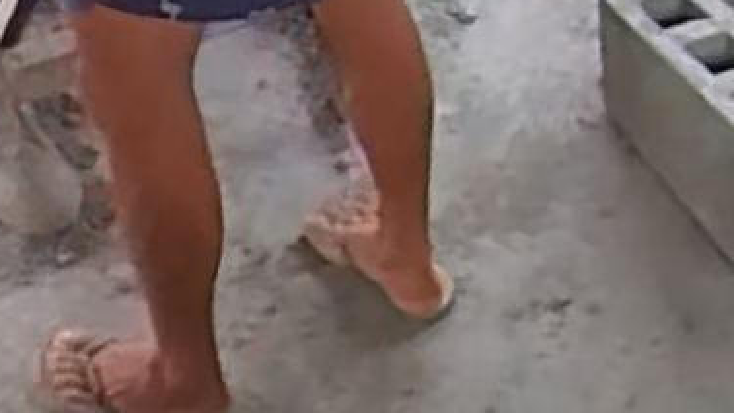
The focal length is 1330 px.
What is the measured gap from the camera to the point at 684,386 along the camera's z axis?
1506 mm

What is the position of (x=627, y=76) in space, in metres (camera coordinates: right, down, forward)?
(0.340, -0.169, 1.721)

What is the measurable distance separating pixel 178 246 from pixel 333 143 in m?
0.503

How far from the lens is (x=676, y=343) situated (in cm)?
154.4

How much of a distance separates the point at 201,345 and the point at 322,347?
187 mm

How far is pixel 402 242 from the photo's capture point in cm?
156.3

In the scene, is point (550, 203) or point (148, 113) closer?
point (148, 113)

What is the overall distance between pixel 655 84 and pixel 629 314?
29.9cm

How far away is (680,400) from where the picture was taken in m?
1.489

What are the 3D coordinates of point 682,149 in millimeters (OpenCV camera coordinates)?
(396, -72, 1659)

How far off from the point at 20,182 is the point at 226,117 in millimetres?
311

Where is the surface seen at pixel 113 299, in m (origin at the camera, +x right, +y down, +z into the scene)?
(-0.331, 0.121, 1.738)

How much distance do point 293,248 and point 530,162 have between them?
13.98 inches

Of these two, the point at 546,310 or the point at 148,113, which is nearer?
the point at 148,113

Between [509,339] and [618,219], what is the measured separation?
24.2 centimetres

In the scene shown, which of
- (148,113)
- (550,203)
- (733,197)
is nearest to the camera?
(148,113)

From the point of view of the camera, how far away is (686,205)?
167.6cm

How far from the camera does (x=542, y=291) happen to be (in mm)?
1650

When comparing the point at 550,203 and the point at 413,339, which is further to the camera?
the point at 550,203

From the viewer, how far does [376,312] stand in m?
1.600

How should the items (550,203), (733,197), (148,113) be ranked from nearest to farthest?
(148,113)
(733,197)
(550,203)

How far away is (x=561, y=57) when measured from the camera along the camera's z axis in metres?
1.995

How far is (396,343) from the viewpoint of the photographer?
1.579m
